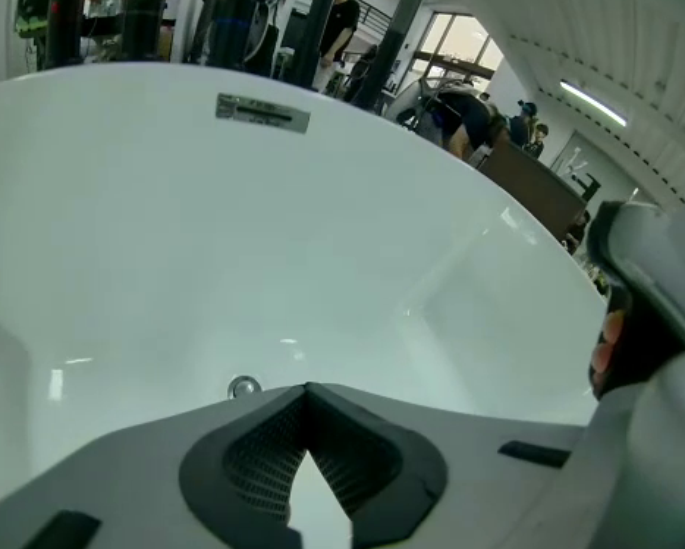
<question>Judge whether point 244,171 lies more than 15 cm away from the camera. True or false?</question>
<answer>True.</answer>
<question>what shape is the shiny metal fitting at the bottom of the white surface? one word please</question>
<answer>round</answer>
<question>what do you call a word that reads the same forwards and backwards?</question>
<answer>a palindrome</answer>
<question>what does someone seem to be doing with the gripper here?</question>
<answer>working over a white basin, maybe cleaning it</answer>
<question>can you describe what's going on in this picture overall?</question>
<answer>a gripper with dark ribbed fingers is held over a big glossy white basin, with a round metal fitting near the bottom and a small rectangular plate up near the rim. a few fingertips show at the right edge. behind it is a bright indoor space with several people, large windows and a strip light on the ceiling.</answer>
